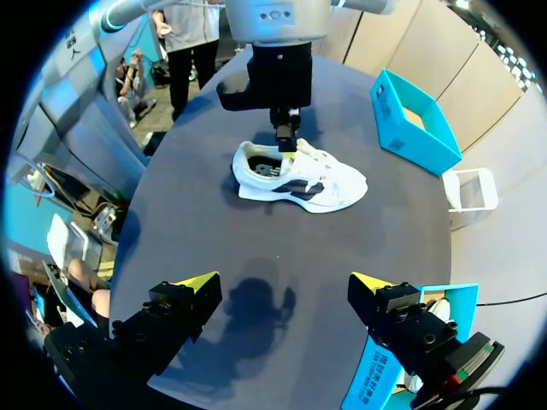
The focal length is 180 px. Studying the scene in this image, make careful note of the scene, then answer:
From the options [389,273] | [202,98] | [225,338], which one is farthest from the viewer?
[202,98]

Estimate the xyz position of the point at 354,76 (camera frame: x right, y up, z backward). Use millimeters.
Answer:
(328, 641, -641)

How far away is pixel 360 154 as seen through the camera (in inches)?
18.29

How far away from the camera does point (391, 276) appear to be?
14.24 inches

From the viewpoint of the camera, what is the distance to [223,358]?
0.868ft

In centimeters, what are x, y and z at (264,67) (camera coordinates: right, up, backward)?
(-2.1, 14.0, -13.5)

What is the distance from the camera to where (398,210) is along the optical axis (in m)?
0.422

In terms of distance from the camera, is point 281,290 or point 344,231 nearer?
point 281,290

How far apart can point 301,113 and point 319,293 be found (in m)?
0.490

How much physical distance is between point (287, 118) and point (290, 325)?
14.16 inches

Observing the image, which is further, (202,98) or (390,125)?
(202,98)

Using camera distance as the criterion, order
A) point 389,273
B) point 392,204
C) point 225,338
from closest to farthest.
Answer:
point 225,338 < point 389,273 < point 392,204

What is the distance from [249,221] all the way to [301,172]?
14.8 cm

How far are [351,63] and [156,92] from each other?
2.433 metres

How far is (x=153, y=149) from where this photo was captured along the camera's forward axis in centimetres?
84.8

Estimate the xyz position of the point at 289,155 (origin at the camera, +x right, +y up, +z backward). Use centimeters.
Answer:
(0.6, 9.7, -31.1)

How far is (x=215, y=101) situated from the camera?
0.476m

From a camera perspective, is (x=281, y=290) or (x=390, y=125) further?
(x=390, y=125)

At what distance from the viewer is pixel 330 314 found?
32.3 cm

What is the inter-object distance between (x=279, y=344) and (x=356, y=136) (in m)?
0.584

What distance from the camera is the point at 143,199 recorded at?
350 mm

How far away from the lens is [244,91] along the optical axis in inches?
6.43

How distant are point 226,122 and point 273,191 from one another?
272mm
